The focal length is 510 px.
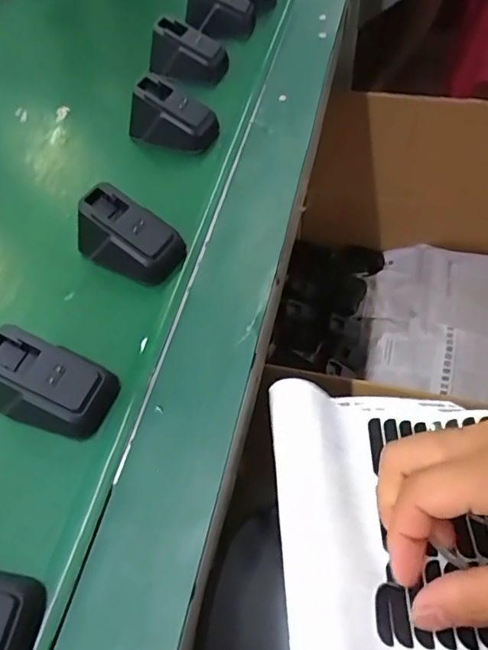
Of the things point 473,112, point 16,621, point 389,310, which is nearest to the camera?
point 16,621

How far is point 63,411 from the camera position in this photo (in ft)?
0.86

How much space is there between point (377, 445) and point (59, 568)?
0.18m

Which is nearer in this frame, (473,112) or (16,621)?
(16,621)

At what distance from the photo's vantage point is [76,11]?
3.394 feet

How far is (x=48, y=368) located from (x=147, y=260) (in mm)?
95

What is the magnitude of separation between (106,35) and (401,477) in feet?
3.88

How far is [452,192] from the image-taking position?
802 mm

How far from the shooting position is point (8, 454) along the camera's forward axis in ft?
0.91

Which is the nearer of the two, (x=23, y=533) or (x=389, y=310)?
(x=23, y=533)

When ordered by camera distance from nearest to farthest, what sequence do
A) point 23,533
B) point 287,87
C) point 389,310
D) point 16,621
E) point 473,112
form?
point 16,621
point 23,533
point 287,87
point 473,112
point 389,310

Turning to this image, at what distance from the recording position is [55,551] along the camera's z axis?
0.807ft

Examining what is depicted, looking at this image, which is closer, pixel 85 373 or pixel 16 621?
pixel 16 621

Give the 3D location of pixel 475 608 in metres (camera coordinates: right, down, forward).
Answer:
(0.095, 0.116, 0.207)

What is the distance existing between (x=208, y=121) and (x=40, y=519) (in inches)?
12.36

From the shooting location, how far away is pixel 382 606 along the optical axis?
0.23 metres

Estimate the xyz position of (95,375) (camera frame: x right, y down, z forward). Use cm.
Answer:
(-8.0, 2.7, 27.3)

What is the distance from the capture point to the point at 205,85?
18.68 inches

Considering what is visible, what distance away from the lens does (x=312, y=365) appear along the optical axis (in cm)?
78.3

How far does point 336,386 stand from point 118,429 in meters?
0.42

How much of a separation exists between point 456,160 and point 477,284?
9.51 inches

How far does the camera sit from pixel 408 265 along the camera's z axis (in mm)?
919

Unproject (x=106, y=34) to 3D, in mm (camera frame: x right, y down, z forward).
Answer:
(-300, -635, 1107)
